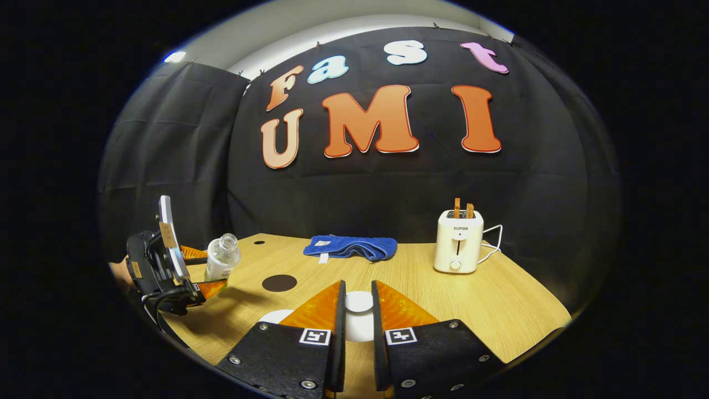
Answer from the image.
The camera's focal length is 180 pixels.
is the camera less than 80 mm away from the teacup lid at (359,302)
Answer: no
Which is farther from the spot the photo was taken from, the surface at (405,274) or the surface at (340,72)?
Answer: the surface at (340,72)
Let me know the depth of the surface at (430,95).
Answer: 443 mm
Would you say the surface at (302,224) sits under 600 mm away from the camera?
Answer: no
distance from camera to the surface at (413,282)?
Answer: 362 mm
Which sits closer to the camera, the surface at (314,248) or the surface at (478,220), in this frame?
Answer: the surface at (478,220)
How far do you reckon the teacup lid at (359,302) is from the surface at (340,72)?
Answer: 866 mm
